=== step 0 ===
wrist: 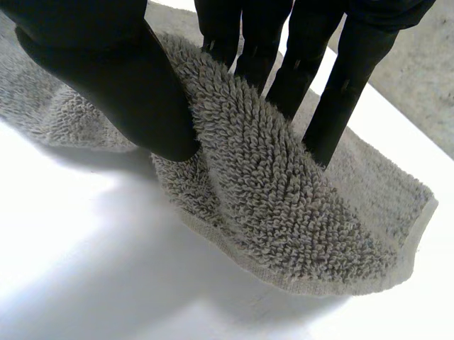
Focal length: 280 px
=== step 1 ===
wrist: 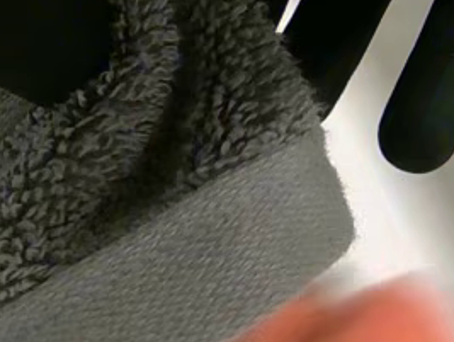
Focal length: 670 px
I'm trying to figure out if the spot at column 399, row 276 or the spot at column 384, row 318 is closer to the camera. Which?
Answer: spot at column 384, row 318
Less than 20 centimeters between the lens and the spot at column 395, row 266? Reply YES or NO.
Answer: NO
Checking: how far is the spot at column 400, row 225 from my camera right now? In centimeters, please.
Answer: 57.4
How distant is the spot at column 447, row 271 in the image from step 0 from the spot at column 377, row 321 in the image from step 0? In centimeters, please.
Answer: 13.3
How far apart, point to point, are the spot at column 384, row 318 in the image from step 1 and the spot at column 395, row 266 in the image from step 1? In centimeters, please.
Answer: 20.6
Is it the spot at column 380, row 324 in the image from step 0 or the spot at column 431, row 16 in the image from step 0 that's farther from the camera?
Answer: spot at column 431, row 16 in the image from step 0
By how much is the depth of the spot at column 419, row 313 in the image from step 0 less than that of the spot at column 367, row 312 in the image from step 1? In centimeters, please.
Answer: 12.8
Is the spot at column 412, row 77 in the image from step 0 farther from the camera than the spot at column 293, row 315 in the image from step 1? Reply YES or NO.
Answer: YES
